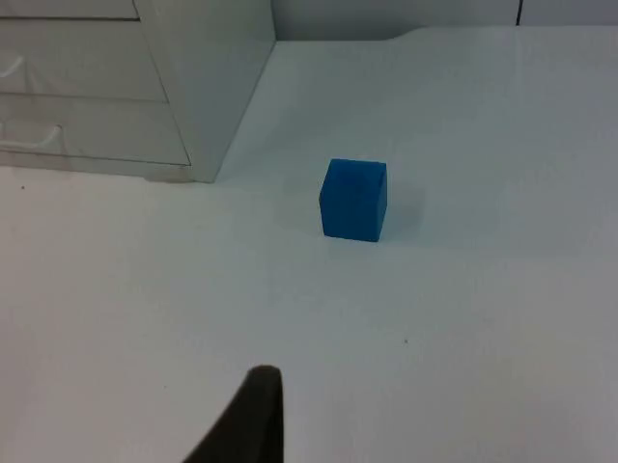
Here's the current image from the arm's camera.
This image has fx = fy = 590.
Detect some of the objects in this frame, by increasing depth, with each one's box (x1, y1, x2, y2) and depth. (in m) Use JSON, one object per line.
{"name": "blue cube", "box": [320, 159, 387, 242], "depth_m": 0.483}
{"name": "white drawer cabinet", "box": [0, 19, 166, 101], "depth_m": 0.495}

